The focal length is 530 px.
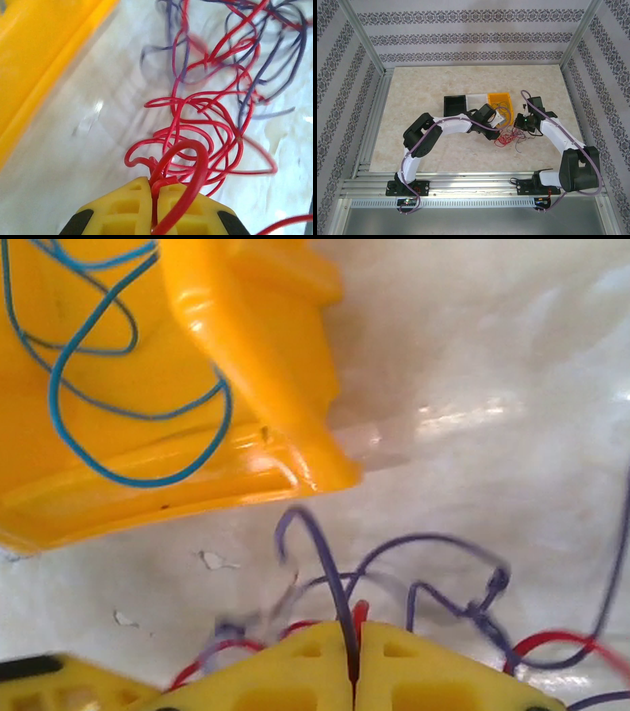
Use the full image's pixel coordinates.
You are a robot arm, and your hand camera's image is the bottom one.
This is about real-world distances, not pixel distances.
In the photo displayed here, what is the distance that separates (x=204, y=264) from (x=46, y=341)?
5.09 inches

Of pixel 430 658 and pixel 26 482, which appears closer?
pixel 430 658

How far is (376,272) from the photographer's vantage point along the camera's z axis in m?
0.15

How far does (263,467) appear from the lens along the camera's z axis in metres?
0.13

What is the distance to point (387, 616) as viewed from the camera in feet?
0.55

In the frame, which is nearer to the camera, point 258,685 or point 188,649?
point 258,685

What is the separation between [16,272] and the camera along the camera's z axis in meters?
0.18

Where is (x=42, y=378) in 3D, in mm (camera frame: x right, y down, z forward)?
(-94, -33, 186)

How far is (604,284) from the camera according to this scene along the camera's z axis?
0.13 metres

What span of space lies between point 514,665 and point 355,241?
0.13m

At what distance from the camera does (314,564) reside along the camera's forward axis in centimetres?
17.5

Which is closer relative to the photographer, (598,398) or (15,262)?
(598,398)

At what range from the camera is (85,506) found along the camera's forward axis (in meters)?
0.16

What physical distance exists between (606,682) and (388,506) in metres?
0.08

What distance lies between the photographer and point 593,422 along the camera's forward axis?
0.13 metres

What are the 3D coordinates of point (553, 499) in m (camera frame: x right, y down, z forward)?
(0.065, 0.007, 0.142)
